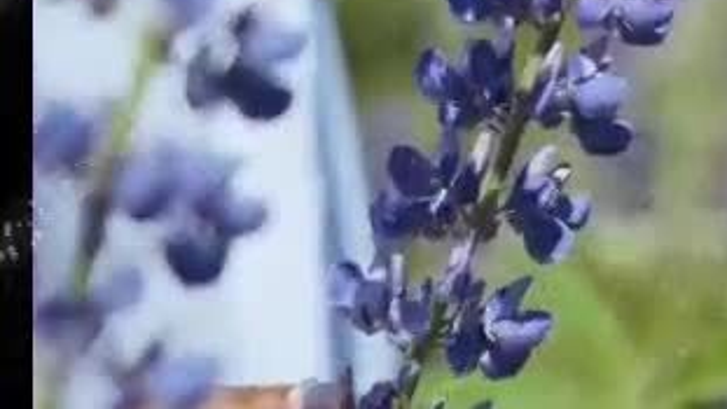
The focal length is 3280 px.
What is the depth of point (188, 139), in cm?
51.0
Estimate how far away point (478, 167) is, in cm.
51.0
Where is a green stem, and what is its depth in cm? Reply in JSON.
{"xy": [108, 164], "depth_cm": 50.9}
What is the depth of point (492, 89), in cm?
51.0
